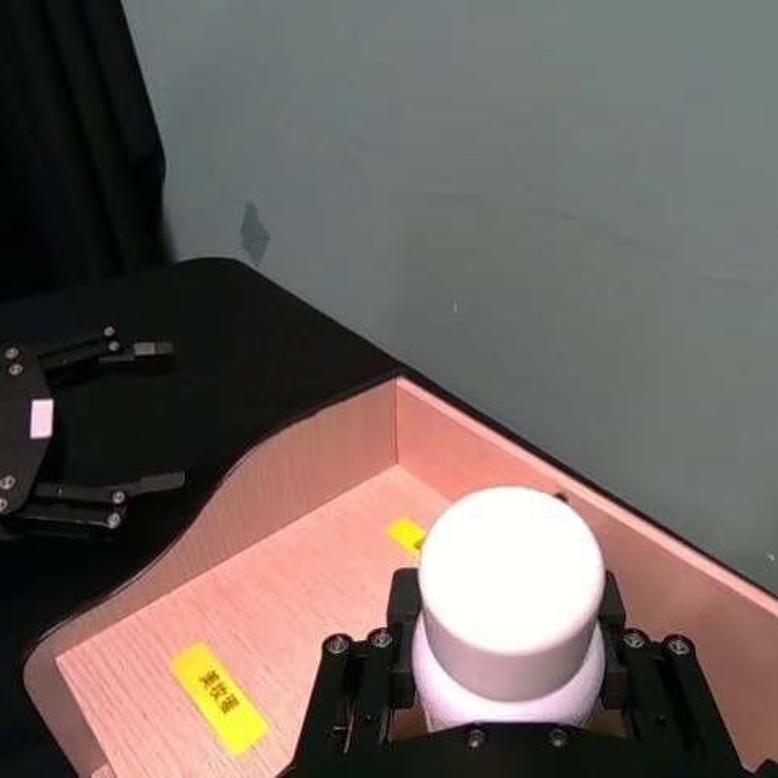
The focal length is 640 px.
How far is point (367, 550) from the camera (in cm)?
29.5
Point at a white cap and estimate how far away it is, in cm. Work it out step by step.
Pixel: (512, 566)
Edges: (511, 487), (511, 699)
Apparent size = 699 − 487 = 212 px
Real size ≈ 4.0 cm
Depth = focal length × real size ÷ apparent size = 640 × 4.0 ÷ 212 = 12.1 cm
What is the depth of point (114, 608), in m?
0.252
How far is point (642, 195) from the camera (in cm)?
36.8
